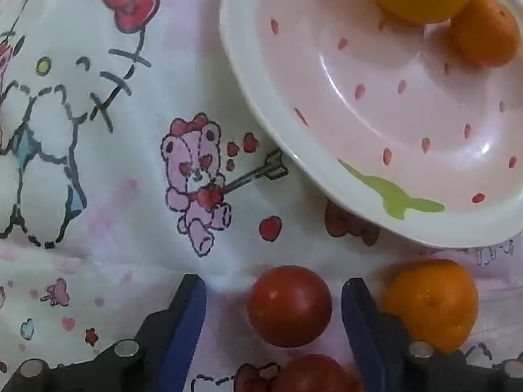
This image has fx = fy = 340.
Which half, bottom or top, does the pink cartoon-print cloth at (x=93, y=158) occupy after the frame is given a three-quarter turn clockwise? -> bottom
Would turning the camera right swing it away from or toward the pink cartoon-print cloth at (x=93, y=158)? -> away from
